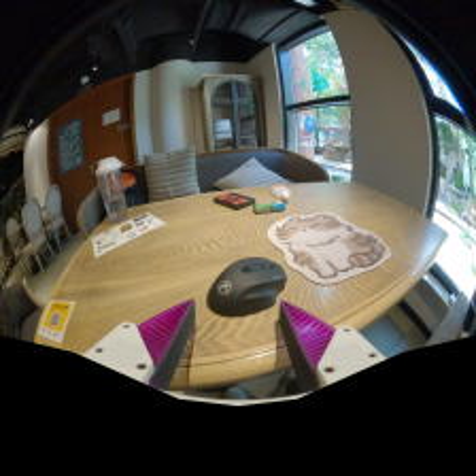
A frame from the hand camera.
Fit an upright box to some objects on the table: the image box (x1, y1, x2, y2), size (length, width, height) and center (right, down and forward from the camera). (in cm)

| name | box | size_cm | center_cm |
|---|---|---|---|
| black computer mouse | [208, 257, 287, 317] | [10.2, 6.4, 3.8] | [1.5, 6.6, 23.8] |

